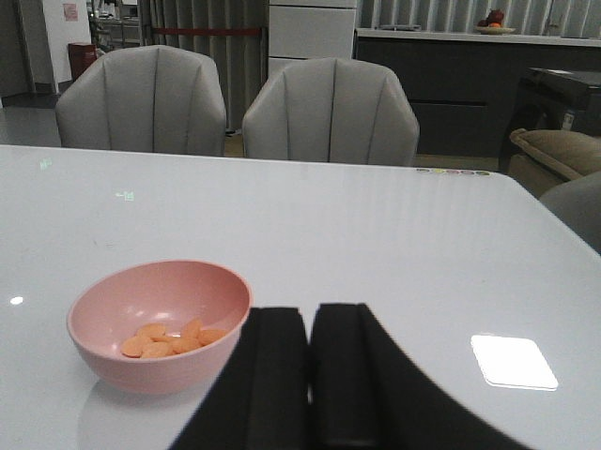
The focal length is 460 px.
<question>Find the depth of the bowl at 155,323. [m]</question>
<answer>0.404 m.</answer>
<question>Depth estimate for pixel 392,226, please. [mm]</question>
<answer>639 mm.</answer>
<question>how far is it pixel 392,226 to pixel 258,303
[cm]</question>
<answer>25.7 cm.</answer>
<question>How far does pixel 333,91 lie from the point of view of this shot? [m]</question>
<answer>1.294 m.</answer>
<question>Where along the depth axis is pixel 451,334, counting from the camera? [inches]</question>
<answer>16.8 in.</answer>
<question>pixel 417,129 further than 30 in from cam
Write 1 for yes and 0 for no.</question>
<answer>1</answer>
